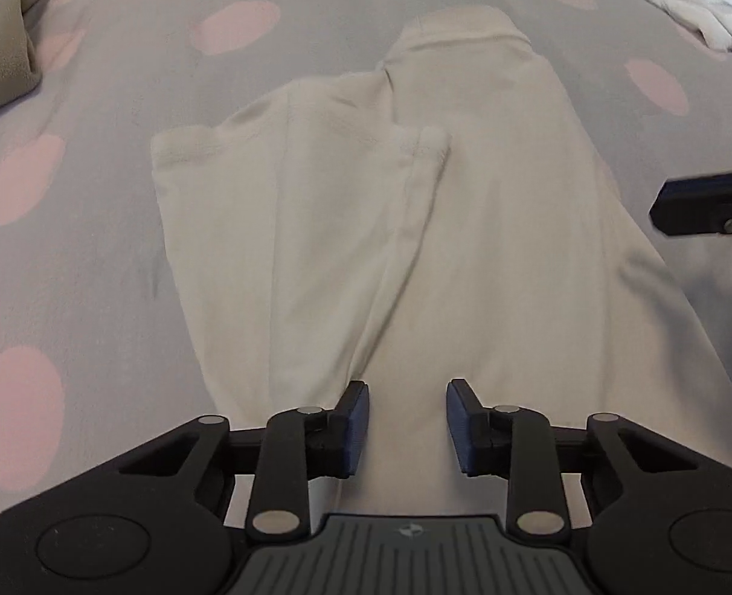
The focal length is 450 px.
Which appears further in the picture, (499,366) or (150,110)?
(150,110)

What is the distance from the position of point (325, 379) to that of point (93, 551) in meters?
0.115

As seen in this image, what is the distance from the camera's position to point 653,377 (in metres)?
0.182

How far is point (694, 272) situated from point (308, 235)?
21.4 centimetres

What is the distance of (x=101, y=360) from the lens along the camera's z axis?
0.178 metres

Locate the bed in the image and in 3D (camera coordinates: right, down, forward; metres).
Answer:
[105, 219], at (-0.137, -0.039, 0.207)

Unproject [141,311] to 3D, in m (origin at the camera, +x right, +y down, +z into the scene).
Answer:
(-0.103, 0.007, 0.188)

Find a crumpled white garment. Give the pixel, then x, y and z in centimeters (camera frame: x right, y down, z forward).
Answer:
[709,8], at (41.6, -36.0, 34.8)

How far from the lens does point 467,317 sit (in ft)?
0.579

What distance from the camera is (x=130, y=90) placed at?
248 mm

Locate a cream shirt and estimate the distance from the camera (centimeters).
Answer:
(407, 219), 18.8 centimeters

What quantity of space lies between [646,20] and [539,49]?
19.9 centimetres

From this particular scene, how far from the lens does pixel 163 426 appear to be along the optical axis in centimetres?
16.9

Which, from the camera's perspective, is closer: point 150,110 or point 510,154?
point 510,154

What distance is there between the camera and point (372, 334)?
0.559 feet

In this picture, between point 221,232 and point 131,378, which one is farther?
point 221,232

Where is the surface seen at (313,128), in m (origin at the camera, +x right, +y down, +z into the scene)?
(-0.026, -0.079, 0.202)

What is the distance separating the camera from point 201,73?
10.03 inches

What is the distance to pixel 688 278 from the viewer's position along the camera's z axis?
0.208m

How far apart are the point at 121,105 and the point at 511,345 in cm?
26.9
